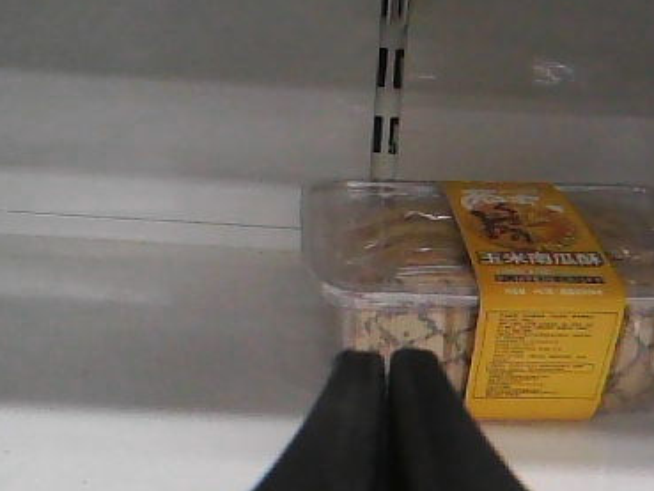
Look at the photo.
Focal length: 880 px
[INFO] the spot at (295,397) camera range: 0.495 m
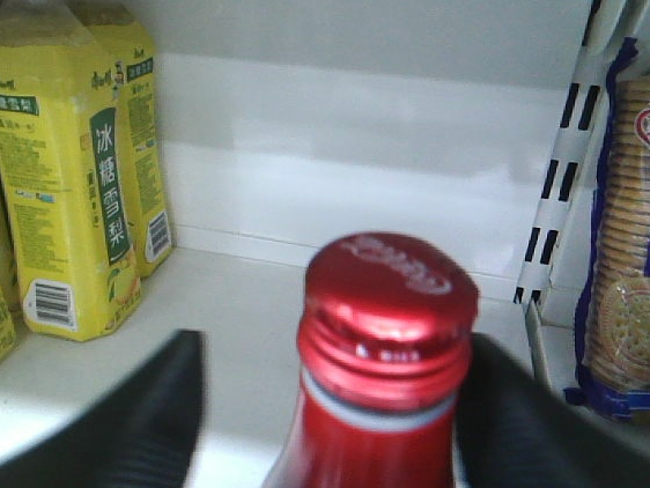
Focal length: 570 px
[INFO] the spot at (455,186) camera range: 0.385 m
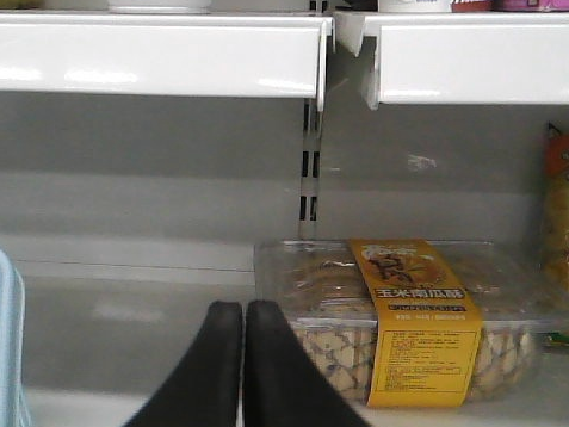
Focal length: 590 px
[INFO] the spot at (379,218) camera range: 0.628 m
